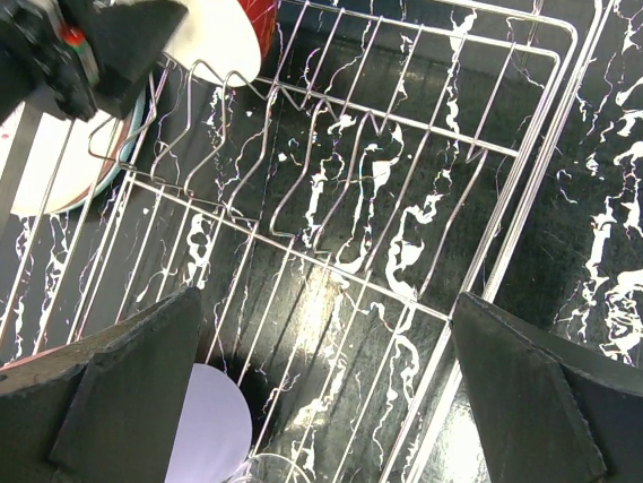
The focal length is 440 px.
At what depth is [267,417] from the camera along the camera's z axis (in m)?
0.334

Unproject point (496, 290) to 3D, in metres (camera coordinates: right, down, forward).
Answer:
(0.114, 0.032, 0.285)

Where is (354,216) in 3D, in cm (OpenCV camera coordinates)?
(2.4, -1.8, 32.2)

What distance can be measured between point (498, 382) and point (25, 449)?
0.320 feet

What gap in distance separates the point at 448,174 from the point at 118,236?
28.9 centimetres

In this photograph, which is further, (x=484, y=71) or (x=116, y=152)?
(x=116, y=152)

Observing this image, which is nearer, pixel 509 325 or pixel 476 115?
pixel 509 325

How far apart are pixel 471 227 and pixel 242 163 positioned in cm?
18.4

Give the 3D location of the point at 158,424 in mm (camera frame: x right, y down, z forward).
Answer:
(-42, 48, 115)

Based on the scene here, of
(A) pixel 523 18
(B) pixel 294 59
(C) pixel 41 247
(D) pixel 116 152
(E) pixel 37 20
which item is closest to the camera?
(E) pixel 37 20

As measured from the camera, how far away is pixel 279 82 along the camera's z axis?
13.85 inches

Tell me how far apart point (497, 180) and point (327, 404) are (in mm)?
196

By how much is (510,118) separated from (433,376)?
0.179 m

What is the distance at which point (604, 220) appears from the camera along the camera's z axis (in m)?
0.266

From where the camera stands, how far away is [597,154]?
0.270 meters

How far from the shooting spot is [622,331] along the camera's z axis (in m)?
0.258

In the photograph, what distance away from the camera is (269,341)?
1.108 ft

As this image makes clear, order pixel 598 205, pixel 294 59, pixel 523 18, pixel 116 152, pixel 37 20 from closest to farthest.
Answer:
pixel 37 20
pixel 598 205
pixel 523 18
pixel 294 59
pixel 116 152

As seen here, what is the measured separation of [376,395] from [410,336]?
4.8 centimetres

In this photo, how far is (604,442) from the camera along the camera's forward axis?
0.217ft

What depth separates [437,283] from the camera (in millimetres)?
298

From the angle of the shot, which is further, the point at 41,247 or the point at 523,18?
the point at 41,247

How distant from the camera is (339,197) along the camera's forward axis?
0.327 metres
